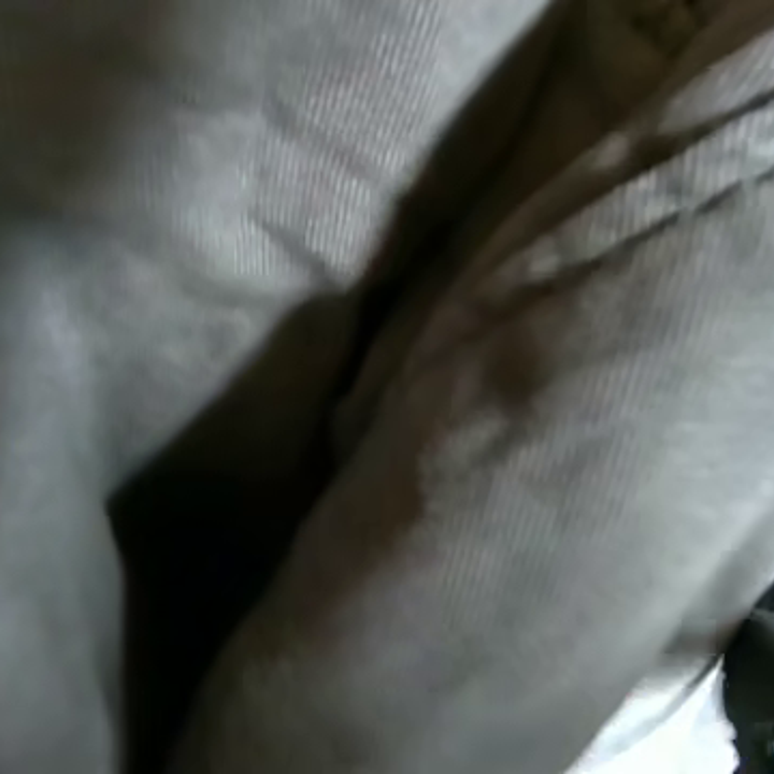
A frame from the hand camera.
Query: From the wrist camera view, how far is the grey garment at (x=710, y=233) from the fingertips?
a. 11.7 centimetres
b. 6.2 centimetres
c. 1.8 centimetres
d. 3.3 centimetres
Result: b.
